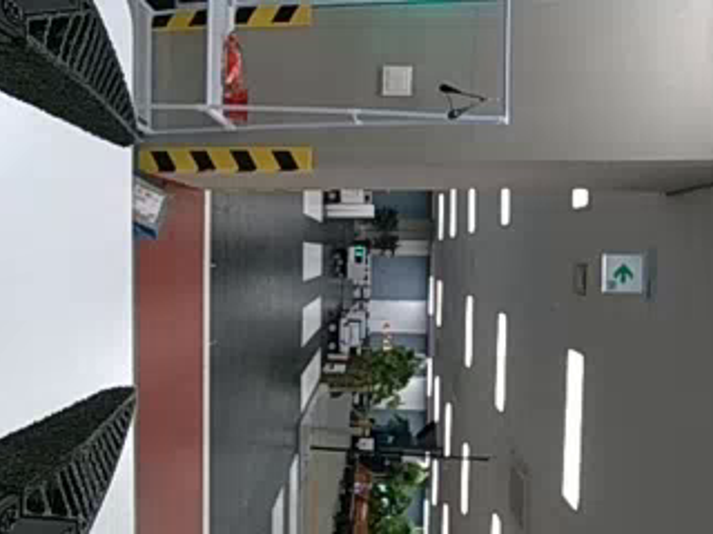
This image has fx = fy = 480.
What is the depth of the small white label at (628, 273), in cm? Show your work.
True size ≈ 24.5 cm
Edge pixels: (602, 273), (645, 273)
Apparent size = 645 - 602 = 43 px
Distance = focal length * true size / apparent size = 480 * 24.5 / 43 = 273.5 cm
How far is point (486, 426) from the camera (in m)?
7.123
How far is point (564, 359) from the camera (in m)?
4.164
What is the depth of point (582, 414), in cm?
375.4
